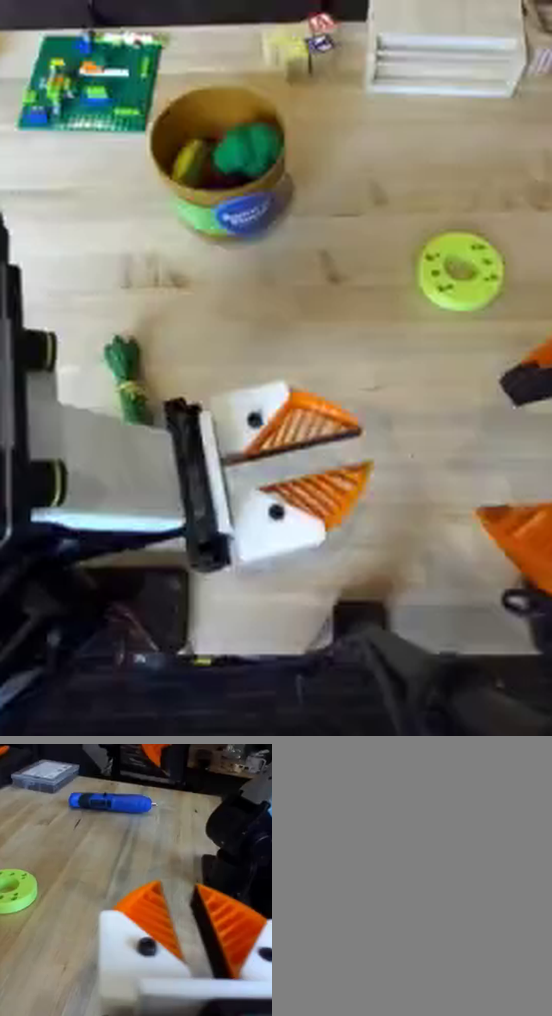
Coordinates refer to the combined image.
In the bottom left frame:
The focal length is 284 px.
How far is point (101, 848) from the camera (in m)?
0.566
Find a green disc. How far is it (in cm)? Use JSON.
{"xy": [7, 890], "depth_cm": 43.1}
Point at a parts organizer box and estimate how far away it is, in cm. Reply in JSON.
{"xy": [46, 772], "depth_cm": 82.4}
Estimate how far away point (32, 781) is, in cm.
78.2
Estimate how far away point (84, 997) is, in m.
0.308
